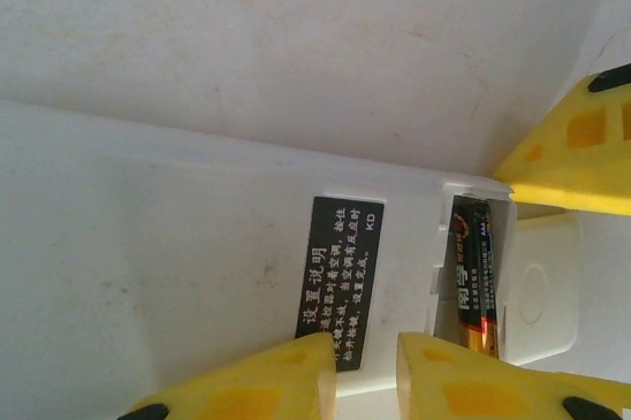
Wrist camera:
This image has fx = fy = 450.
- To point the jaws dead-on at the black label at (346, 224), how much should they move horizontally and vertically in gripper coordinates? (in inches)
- Left: 0.2 in; up: 0.9 in
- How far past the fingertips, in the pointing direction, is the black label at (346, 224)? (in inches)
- 0.5 in
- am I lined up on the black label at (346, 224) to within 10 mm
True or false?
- False
